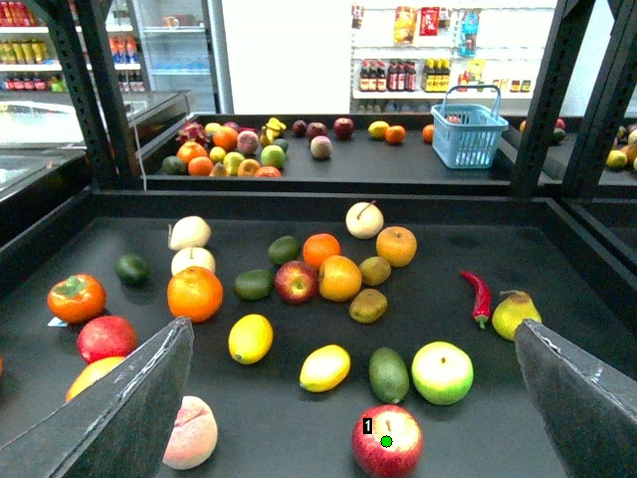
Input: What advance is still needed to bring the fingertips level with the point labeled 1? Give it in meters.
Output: 0.204
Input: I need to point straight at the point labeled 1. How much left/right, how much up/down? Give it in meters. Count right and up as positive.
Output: [0.070, -0.356]
